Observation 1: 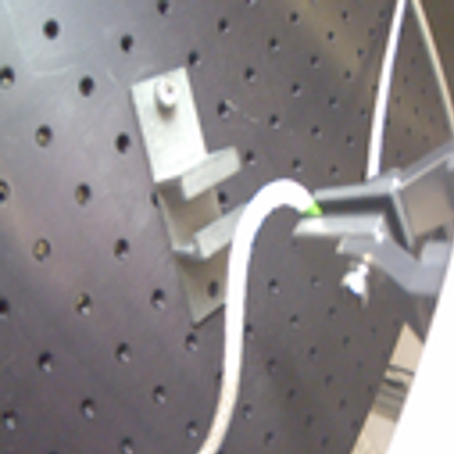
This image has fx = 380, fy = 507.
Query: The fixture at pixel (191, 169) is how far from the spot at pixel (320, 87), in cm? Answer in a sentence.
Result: The real-world distance between the spot at pixel (320, 87) and the fixture at pixel (191, 169) is approximately 11.9 centimeters.
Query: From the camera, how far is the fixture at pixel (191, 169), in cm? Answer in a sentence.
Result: From the viewpoint of this photo, the fixture at pixel (191, 169) is 14.4 centimeters away.
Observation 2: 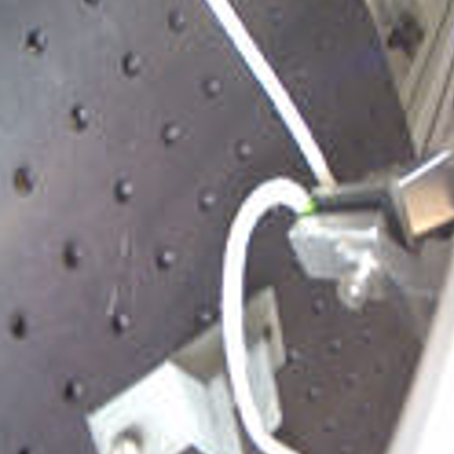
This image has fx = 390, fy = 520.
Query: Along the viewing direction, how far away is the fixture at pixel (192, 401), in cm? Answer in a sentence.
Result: In this image, the depth of the fixture at pixel (192, 401) is roughly 12.8 centimeters.
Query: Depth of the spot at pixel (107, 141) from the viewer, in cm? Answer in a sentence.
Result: The distance between the lens and the spot at pixel (107, 141) is 12.5 centimeters.
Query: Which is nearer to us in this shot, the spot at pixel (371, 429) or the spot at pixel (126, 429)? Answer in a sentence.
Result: Looking at the spot at pixel (371, 429) and the spot at pixel (126, 429), the camera sits closer to the spot at pixel (126, 429).
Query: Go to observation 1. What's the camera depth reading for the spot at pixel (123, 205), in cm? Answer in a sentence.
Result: The depth of the spot at pixel (123, 205) is 15.6 centimeters.
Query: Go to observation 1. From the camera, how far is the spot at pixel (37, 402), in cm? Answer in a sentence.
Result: The spot at pixel (37, 402) sits 13.4 centimeters from the camera.
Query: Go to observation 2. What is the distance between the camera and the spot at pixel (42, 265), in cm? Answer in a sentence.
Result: The spot at pixel (42, 265) lies at roughly 11.2 centimeters from the camera.
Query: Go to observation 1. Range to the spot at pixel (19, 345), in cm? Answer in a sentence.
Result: From where the picture was taken, the spot at pixel (19, 345) is about 13.1 centimeters away.
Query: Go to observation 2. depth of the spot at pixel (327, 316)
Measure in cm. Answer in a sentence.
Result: The spot at pixel (327, 316) appears at a camera distance of 19.4 centimeters.
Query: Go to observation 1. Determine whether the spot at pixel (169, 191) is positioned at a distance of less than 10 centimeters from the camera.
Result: no
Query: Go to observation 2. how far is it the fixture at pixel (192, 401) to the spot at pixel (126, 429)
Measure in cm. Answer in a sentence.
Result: The distance from the fixture at pixel (192, 401) to the spot at pixel (126, 429) is 2.5 centimeters.
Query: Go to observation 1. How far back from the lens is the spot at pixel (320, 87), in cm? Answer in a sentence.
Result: The depth at the spot at pixel (320, 87) is 22.5 centimeters.
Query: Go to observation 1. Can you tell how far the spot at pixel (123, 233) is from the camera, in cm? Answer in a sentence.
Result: The spot at pixel (123, 233) is at a depth of 15.6 centimeters.
